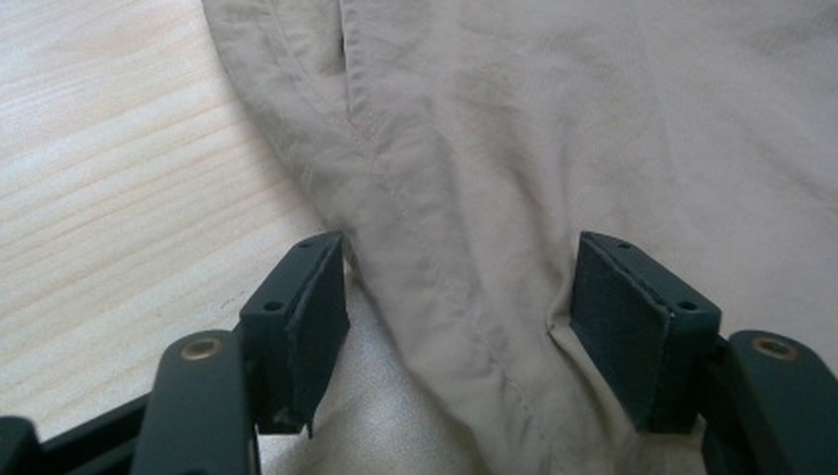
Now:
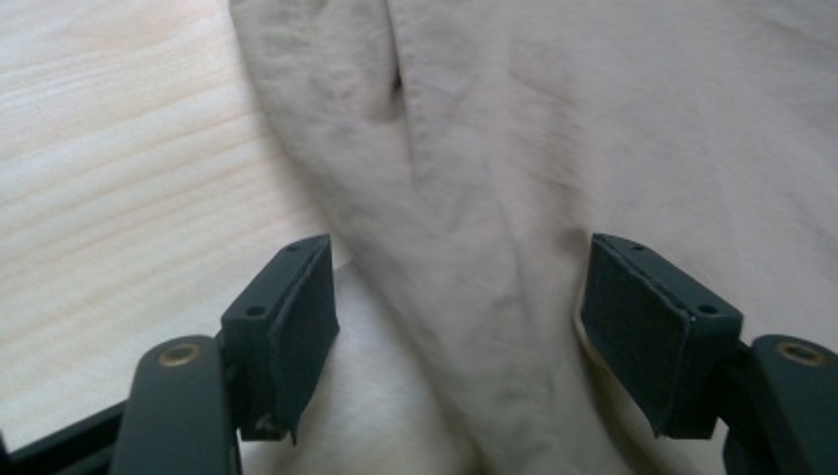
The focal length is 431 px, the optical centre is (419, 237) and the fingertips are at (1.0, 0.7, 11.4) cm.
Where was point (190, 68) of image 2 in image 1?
[167, 69]
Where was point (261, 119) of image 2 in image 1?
[234, 109]
